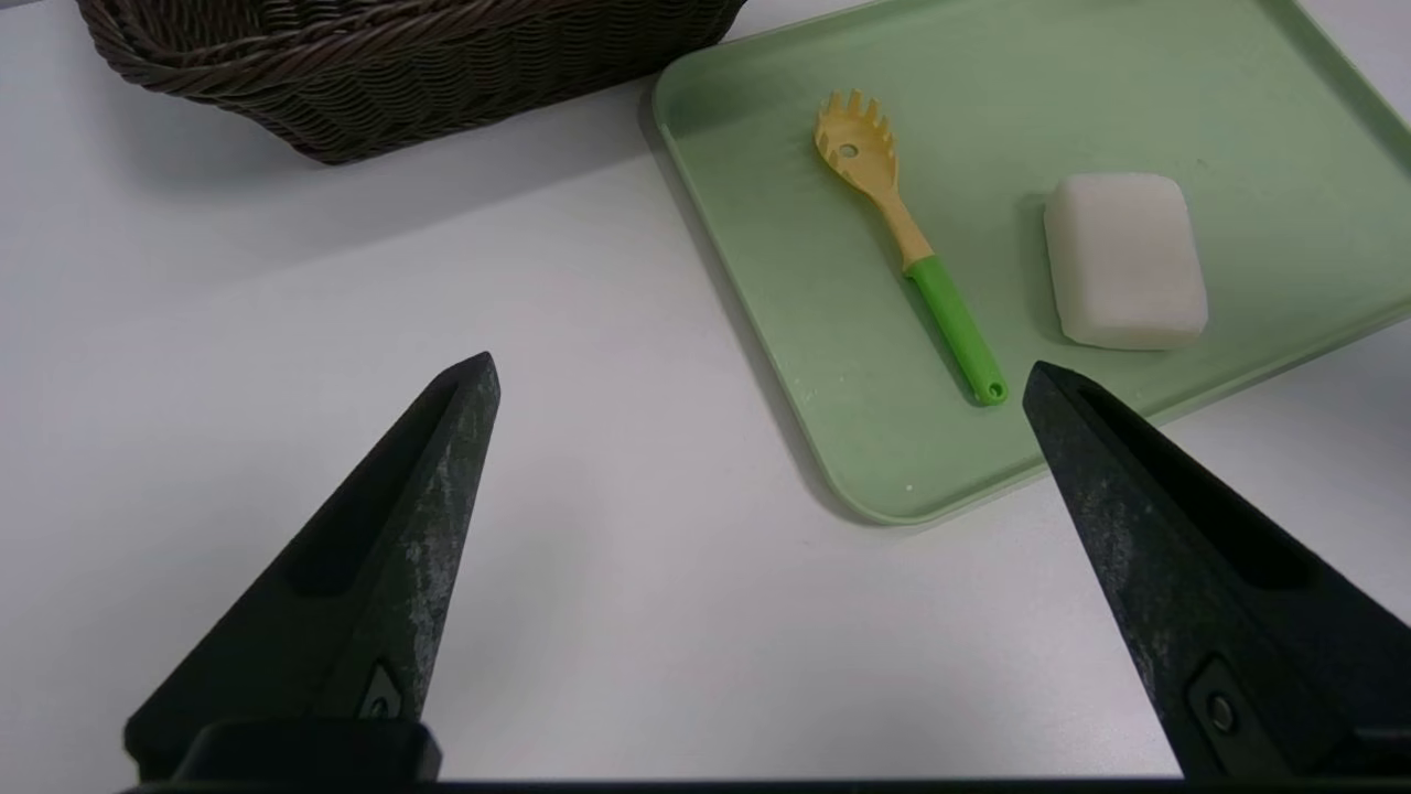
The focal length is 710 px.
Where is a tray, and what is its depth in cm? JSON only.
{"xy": [1203, 92], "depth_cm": 39.4}
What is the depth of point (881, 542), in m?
0.30
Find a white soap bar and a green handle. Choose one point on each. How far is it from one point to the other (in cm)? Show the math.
White soap bar: at (1129, 282), depth ≈ 31.7 cm
Green handle: at (928, 274), depth ≈ 33.0 cm
Offset in the image plane ≈ 8.7 cm
Depth offset = 33.0 − 31.7 = 1.3 cm
Total distance = √(offset in the image plane² + depth offset²) = √(8.7² + 1.3²) = 8.8 cm
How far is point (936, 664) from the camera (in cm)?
28.7
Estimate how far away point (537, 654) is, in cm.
28.2
